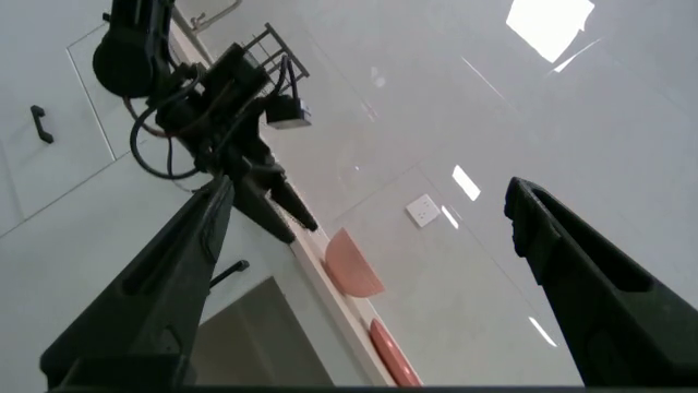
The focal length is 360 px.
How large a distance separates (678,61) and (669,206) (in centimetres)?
53.7

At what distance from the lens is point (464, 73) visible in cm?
134.1

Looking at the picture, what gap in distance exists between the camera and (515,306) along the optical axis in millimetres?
1057

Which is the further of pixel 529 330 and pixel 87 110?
pixel 529 330

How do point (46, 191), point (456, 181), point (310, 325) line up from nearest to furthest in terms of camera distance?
1. point (310, 325)
2. point (46, 191)
3. point (456, 181)

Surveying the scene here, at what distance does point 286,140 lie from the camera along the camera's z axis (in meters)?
1.387

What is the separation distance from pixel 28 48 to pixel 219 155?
3.031 ft

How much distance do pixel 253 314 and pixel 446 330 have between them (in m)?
0.586

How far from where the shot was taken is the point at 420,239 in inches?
46.15

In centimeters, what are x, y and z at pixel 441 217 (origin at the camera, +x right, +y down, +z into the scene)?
(31.5, 7.7, 118.3)

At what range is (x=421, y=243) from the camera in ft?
3.829

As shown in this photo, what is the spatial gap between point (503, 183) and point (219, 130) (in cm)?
103.7

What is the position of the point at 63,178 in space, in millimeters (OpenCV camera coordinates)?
(-593, -34, 744)

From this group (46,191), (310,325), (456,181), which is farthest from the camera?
(456,181)

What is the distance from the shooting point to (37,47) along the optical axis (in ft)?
2.963

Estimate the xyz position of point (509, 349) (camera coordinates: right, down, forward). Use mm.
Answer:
(475, 450, 1024)

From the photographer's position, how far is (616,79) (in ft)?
4.049

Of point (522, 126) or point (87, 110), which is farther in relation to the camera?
point (522, 126)

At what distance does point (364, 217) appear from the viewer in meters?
1.232

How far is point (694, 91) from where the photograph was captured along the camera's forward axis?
1170 mm

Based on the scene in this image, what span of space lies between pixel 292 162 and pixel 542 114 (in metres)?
0.912

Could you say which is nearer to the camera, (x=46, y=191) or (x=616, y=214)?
(x=46, y=191)

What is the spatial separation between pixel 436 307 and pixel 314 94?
36.14 inches
